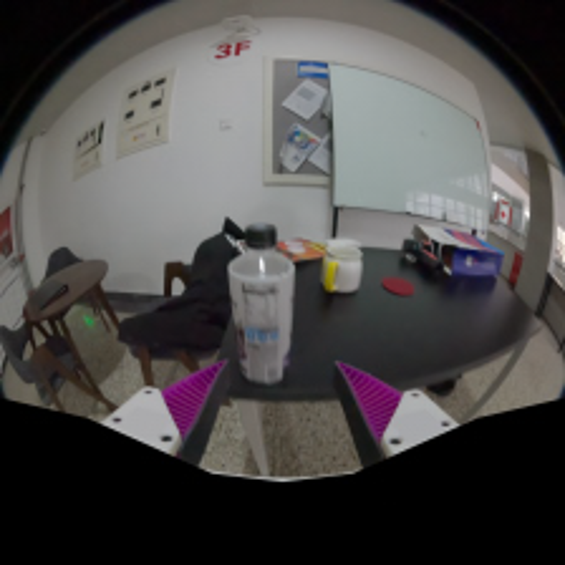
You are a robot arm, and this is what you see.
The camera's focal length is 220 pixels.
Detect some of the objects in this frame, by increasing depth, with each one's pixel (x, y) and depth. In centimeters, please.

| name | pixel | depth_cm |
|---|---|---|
| clear plastic bottle | [261, 281] | 19.3 |
| white mug | [341, 266] | 43.9 |
| red round coaster | [397, 286] | 49.7 |
| black jacket | [198, 319] | 65.7 |
| orange book | [298, 248] | 72.6 |
| wooden chair | [180, 271] | 107.4 |

